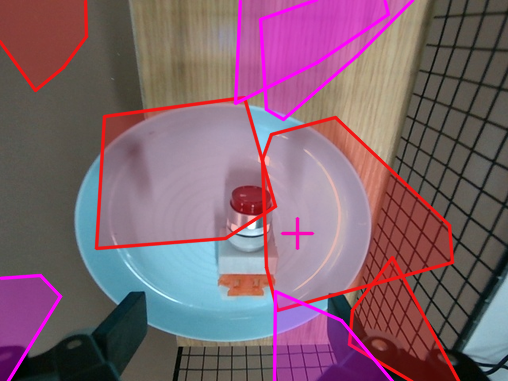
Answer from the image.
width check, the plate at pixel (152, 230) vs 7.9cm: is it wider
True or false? true
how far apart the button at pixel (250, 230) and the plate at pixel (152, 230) The distance is about 7.4cm.
